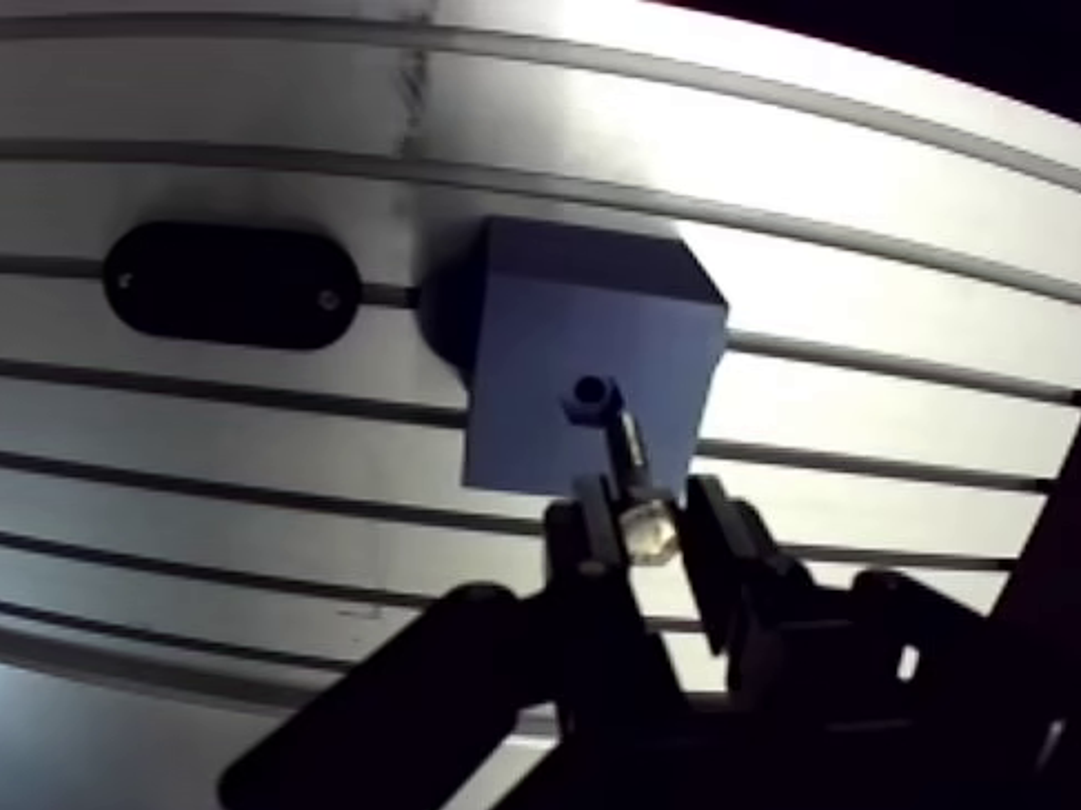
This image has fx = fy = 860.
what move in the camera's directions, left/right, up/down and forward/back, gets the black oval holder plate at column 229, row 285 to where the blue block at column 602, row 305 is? right 131 mm / down 17 mm / back 54 mm
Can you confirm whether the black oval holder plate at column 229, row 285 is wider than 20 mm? yes
